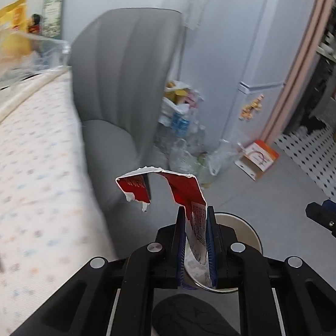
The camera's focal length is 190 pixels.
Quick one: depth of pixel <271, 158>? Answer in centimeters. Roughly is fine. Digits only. 115
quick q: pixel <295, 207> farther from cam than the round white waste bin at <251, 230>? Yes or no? yes
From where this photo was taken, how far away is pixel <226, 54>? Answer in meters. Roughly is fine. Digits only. 0.77
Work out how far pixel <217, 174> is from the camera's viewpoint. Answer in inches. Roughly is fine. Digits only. 40
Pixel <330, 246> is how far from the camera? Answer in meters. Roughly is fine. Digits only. 0.83
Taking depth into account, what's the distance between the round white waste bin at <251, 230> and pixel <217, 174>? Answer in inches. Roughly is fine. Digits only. 21
